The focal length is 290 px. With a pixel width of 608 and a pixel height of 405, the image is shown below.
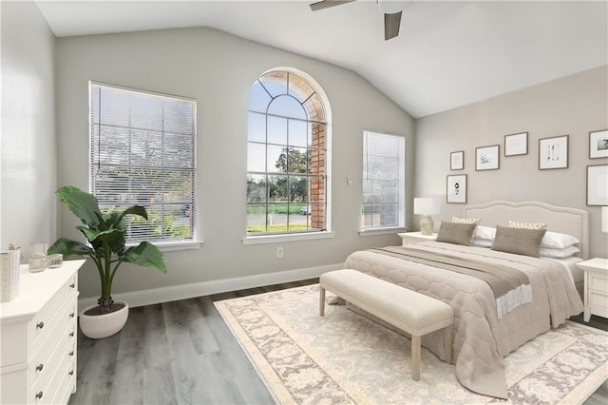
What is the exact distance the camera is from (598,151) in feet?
10.6

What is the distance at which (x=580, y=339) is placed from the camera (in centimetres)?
251

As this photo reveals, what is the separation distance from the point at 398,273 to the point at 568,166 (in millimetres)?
2653

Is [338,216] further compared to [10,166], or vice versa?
[338,216]

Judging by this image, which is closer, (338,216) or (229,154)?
(229,154)

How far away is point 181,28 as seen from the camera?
11.1 feet

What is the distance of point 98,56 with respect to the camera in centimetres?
296

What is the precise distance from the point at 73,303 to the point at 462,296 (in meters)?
2.61

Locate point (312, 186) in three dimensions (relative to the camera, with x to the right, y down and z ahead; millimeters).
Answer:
(128, -248, 4578)

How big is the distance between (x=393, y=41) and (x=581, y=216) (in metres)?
3.08

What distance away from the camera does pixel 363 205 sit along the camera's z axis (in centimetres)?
494

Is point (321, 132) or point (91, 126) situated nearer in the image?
point (91, 126)

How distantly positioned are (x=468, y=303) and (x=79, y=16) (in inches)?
155

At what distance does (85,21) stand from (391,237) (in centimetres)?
497

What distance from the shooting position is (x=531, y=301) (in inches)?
97.7

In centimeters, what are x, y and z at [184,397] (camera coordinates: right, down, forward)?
(-74, 121, 179)

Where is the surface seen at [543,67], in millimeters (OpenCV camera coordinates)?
(2886, -1618, 3486)

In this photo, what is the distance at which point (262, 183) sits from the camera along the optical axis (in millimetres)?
4090

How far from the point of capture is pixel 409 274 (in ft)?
8.51

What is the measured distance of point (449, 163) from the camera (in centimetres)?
484

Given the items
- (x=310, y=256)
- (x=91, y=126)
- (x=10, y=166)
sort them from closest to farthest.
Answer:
(x=10, y=166) → (x=91, y=126) → (x=310, y=256)

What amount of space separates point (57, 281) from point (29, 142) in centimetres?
133

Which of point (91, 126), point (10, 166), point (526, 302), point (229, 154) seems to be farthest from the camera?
point (229, 154)
